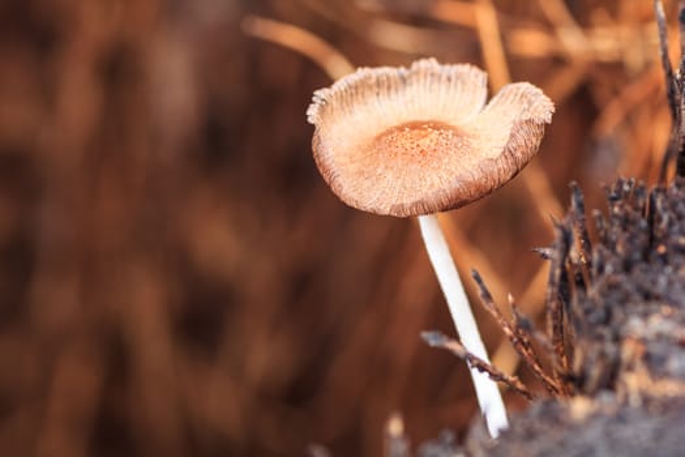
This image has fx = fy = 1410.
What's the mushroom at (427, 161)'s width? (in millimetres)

Probably around 31 mm.

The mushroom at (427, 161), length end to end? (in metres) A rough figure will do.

Roughly 0.05 m.

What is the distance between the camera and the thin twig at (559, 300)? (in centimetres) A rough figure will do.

18 cm or so.

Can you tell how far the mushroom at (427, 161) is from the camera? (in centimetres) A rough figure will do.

That's 19 cm.

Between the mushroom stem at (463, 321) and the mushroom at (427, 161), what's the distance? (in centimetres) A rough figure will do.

They're about 2 cm apart.

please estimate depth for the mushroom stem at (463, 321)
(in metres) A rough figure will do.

Depth: 0.19 m.

